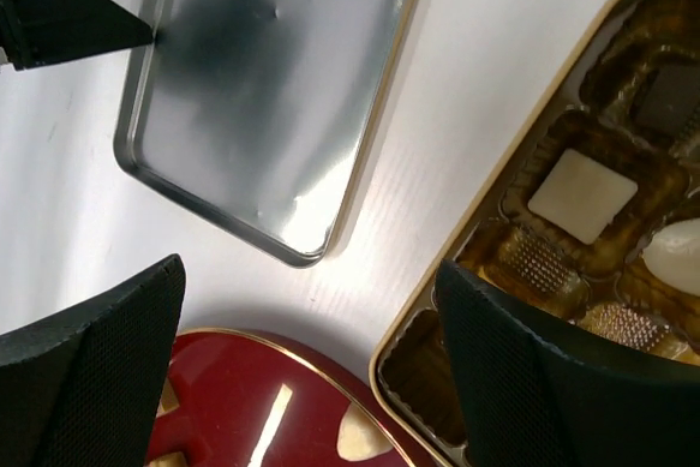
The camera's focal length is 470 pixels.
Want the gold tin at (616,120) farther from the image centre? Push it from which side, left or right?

left

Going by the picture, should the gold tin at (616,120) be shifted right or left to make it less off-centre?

left

